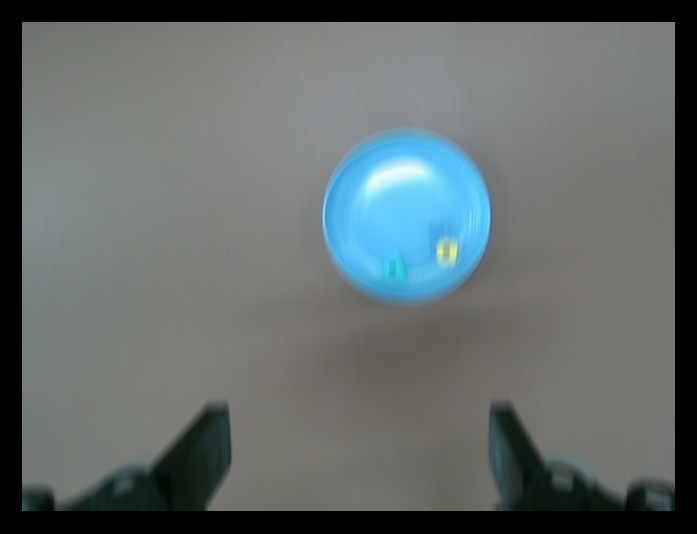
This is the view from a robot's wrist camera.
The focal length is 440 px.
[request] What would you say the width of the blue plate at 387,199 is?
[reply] Approximately 7.9 inches.
